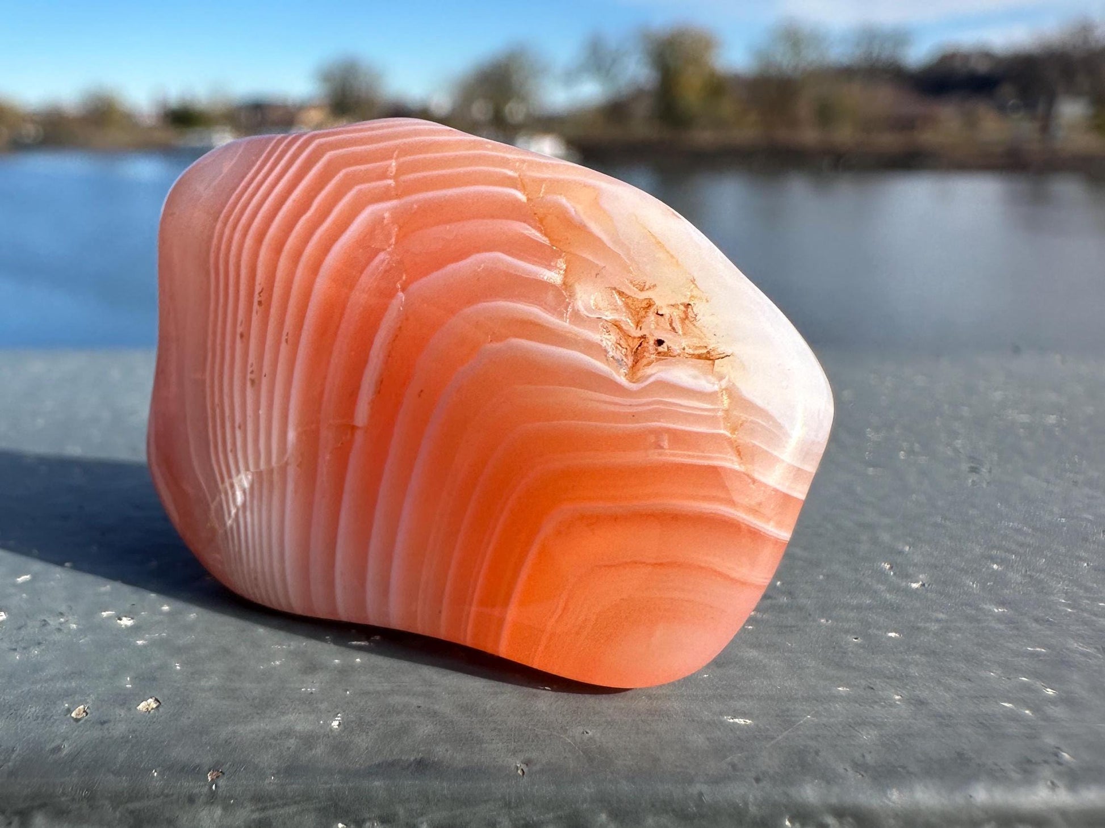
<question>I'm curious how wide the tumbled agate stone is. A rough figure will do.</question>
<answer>5 cm</answer>
